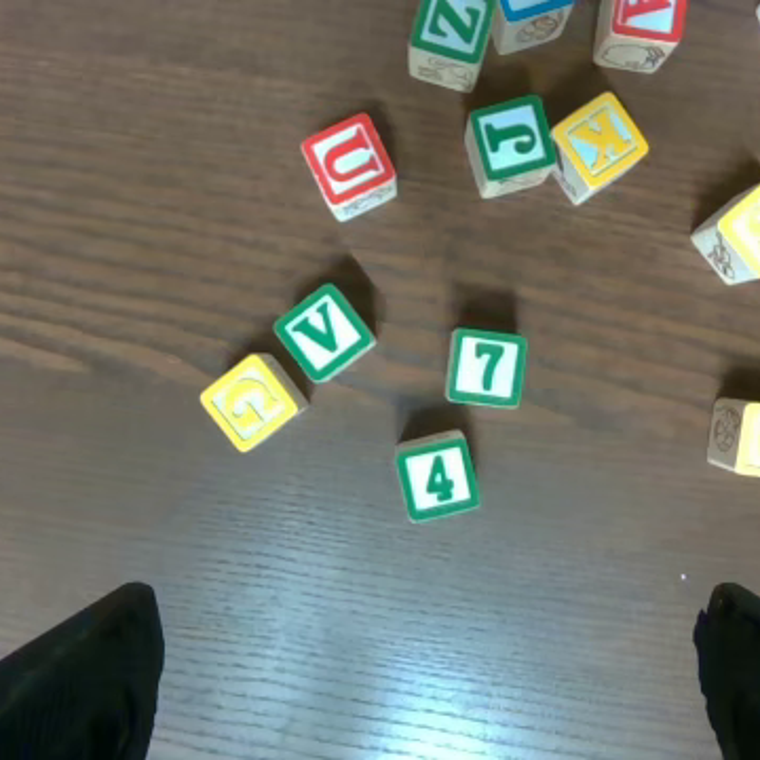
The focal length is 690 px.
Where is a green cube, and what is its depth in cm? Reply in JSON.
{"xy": [324, 334], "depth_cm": 27.9}
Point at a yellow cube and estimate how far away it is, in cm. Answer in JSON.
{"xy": [254, 400], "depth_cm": 28.0}
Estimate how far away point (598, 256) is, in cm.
31.0
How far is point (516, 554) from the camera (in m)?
0.313
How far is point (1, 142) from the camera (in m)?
0.305
